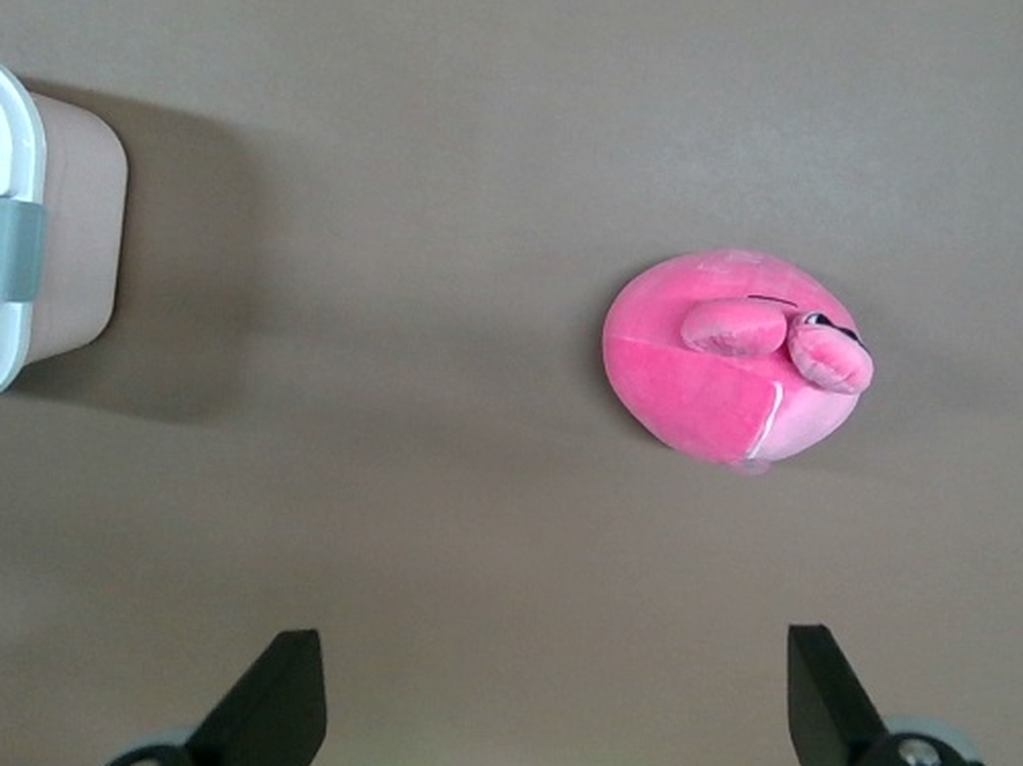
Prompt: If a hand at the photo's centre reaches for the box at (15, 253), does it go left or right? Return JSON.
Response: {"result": "left"}

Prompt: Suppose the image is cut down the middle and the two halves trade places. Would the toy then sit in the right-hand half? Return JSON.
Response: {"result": "no"}

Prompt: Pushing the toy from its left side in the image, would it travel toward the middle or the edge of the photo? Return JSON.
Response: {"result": "the edge"}

